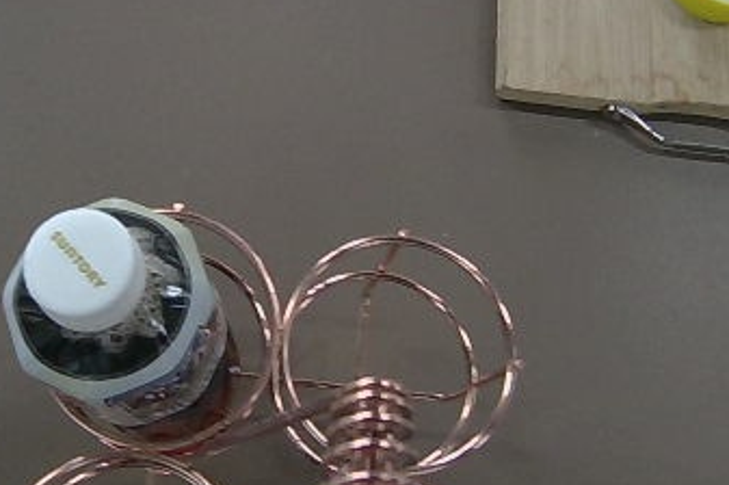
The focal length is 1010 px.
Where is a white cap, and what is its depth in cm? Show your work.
Pixel: (83, 263)
Edge pixels: (41, 225), (128, 312)
Apparent span = sqrt((128 - 41)^2 + (312 - 225)^2) = 123 px
Real span ≈ 4.1 cm
Depth = focal length * real span / apparent span = 1010 * 4.1 / 123 = 33.7 cm
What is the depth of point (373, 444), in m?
0.34
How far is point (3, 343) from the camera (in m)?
0.50
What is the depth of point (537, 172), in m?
0.55
